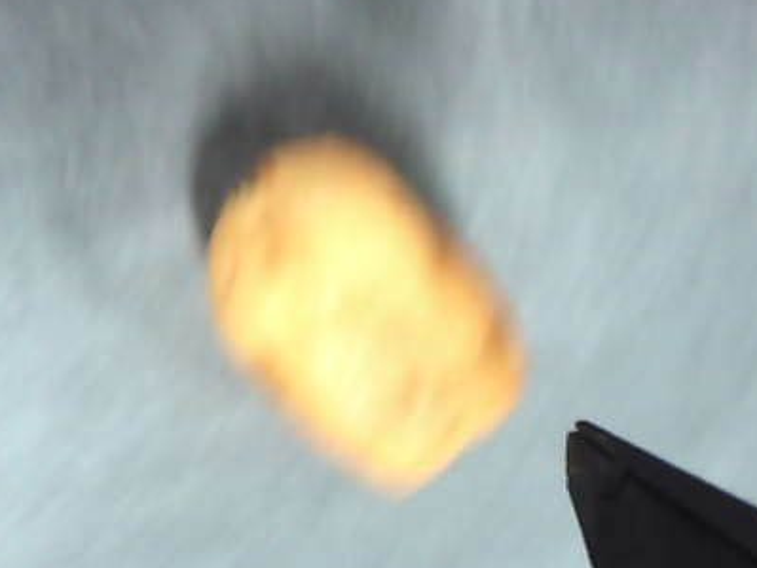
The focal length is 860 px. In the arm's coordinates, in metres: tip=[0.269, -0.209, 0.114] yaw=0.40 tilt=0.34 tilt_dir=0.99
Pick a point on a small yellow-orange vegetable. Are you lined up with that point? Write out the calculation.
Small yellow-orange vegetable: pixel (348, 299)
Spot straight below the gripper: (170, 318)
Gap right in the image ≈ 0.031 m
Gap up in the image ≈ 0.013 m
Image right, in the arm's axes = (cos(yaw), sin(yaw)) = (cos(0.40), sin(0.40)) = (0.921, 0.389)
Image up, in the arm's axes = (-sin(yaw), cos(yaw)) = (-0.389, 0.921)
Move = gap right × image right + gap up × image up = 0.031 × (0.921, 0.389) + 0.013 × (-0.389, 0.921) = (0.023, 0.024) m
Goal = tip + move = (0.269, -0.209) + (0.023, 0.024) = (0.292, -0.185) m
Length of the move = √(0.023² + 0.024²) = 0.033 m
Lined up (within 0.02 m)? 0.033 ≥ 0.02, so no
